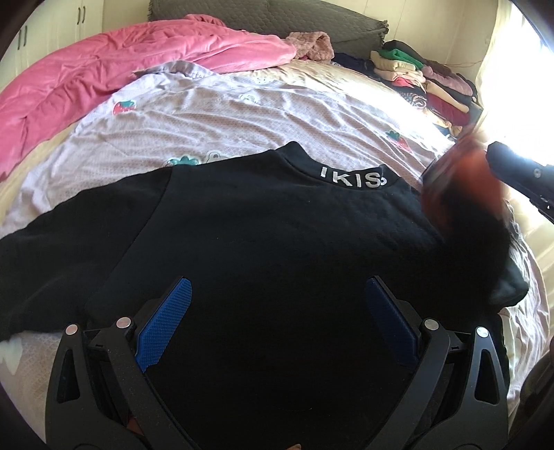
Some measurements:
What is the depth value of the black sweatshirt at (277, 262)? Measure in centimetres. 14.9
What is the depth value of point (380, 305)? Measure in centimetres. 8.8
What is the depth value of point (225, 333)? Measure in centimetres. 11.2
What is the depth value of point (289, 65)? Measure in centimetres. 85.0
